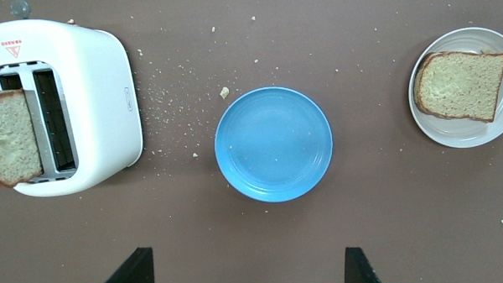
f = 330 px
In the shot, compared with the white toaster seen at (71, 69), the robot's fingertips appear lower.
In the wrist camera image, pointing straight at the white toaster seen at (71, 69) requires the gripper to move up.
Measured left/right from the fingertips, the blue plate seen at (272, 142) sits 13 mm to the right.
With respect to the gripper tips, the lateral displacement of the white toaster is 233 mm to the left.
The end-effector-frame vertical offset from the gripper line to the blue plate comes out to 8 mm up.
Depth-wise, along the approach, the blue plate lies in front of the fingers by 404 mm.
